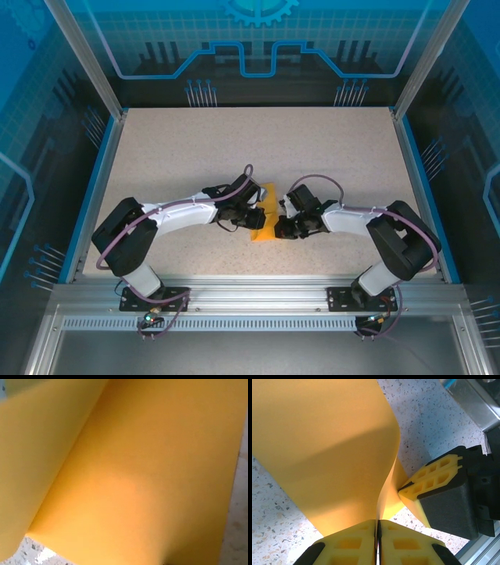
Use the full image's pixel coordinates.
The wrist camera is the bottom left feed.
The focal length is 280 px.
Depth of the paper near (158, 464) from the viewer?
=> about 82 millimeters
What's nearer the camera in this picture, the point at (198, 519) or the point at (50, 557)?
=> the point at (198, 519)
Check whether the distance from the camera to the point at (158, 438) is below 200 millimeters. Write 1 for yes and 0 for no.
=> 1
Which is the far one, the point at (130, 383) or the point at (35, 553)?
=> the point at (35, 553)
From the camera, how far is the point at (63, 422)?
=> about 93 millimeters
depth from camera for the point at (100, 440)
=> about 94 millimeters
